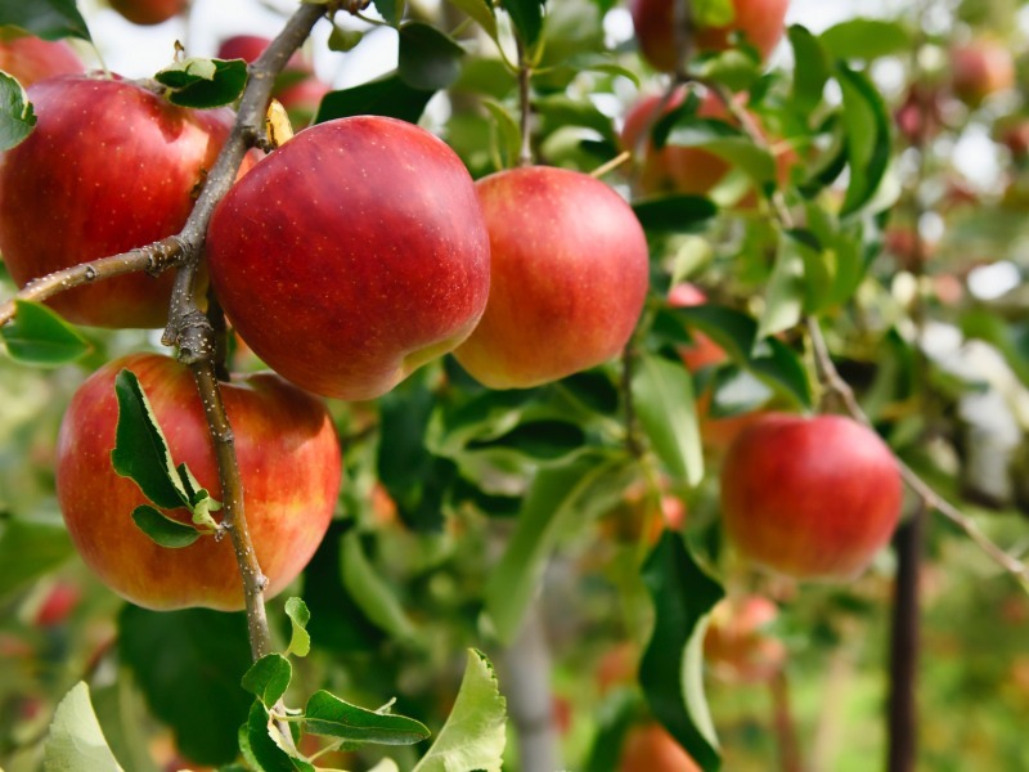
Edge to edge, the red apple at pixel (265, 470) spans 0.081 m.
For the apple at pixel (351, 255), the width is 0.076 m.
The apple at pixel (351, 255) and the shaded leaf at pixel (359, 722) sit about 0.124 m from each other.
